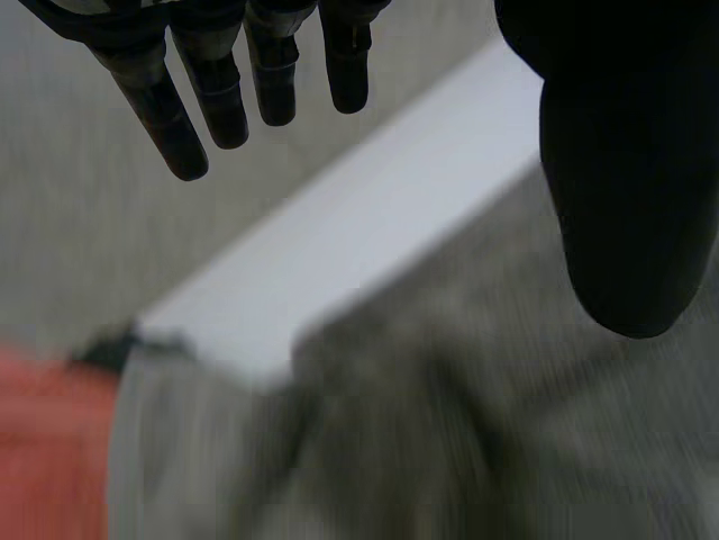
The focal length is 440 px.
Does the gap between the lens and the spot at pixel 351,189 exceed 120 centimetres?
nope

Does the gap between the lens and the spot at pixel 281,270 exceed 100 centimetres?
nope

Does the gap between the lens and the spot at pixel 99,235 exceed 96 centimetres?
nope

